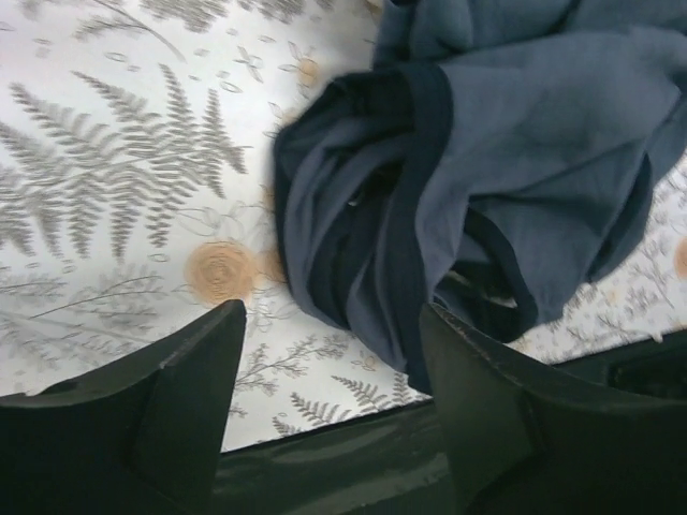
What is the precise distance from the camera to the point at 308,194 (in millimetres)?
223

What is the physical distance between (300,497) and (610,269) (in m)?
0.27

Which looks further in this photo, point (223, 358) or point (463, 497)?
point (223, 358)

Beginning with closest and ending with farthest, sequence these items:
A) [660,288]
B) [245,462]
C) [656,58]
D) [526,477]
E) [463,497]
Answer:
[526,477] < [463,497] < [656,58] < [245,462] < [660,288]

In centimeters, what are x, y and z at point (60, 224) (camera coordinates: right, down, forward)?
(-14.7, -2.0, 22.3)

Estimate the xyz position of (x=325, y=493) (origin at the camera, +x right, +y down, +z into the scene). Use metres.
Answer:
(-0.007, 0.162, 0.292)

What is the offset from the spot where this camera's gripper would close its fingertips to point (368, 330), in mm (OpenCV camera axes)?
(19, 18, 69)

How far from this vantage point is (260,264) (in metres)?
0.26

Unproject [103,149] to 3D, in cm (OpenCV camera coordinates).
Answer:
(-12.5, -6.0, 22.5)

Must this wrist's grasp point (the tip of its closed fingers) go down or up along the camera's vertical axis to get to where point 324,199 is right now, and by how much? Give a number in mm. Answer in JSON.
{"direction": "up", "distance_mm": 51}

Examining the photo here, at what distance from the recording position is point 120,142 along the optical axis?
0.23 metres

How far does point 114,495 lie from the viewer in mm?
68

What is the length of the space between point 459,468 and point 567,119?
0.18 metres

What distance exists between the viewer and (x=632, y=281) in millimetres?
358

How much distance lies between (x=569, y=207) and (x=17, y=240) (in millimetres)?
318

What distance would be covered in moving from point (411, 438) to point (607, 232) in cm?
19.4

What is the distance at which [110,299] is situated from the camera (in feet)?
0.77

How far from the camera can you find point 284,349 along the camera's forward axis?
27.0 cm

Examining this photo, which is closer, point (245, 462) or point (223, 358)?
point (223, 358)

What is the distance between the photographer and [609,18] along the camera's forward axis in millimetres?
203

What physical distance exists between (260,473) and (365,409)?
8.1cm

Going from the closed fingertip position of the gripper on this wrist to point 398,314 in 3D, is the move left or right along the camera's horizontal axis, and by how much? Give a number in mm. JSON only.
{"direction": "right", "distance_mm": 34}

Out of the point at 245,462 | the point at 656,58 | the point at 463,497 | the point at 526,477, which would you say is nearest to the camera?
the point at 526,477

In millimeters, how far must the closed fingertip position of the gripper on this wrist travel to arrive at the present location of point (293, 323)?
125

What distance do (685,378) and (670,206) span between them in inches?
6.22

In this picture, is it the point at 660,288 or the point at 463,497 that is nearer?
the point at 463,497

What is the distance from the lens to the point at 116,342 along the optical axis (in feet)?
0.78
